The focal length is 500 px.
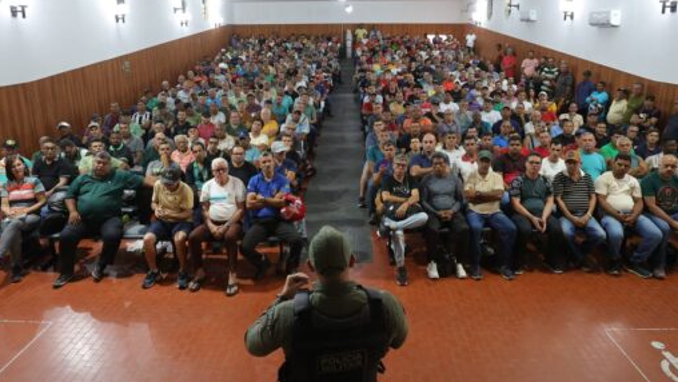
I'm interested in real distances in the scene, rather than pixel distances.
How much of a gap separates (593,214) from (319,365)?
14.4ft

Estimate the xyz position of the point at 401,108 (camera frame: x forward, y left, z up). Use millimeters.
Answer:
(8798, -1111, 1477)

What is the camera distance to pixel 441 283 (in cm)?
497

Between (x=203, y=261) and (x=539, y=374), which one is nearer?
(x=539, y=374)

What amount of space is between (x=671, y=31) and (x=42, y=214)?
9.20 m

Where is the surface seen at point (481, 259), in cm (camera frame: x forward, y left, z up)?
(541, -153, -73)

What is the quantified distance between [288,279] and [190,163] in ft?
15.0

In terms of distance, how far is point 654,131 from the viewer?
6404mm

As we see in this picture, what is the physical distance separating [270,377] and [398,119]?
5.39 metres

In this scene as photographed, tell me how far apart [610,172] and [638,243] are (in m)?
0.91

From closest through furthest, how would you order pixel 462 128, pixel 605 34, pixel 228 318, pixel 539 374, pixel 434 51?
pixel 539 374, pixel 228 318, pixel 462 128, pixel 605 34, pixel 434 51

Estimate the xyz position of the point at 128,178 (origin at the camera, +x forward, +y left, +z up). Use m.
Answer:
(5.38, 2.28, 0.14)

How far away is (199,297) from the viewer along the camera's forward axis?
15.7 feet

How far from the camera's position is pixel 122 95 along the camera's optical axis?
12023 millimetres

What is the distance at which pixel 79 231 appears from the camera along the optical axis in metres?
5.04

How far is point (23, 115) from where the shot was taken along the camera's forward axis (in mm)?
8054

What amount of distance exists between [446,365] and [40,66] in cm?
852

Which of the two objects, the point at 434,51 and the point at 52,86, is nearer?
the point at 52,86

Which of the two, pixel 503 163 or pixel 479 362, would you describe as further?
pixel 503 163

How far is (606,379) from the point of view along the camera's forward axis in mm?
3575

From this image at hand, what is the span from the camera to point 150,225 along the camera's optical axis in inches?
208

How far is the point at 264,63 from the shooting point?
48.3 feet

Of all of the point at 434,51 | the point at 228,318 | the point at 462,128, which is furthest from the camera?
the point at 434,51
